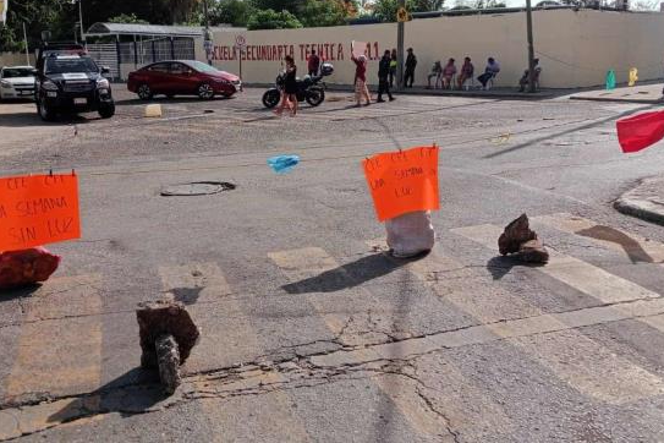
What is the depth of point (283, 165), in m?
7.168
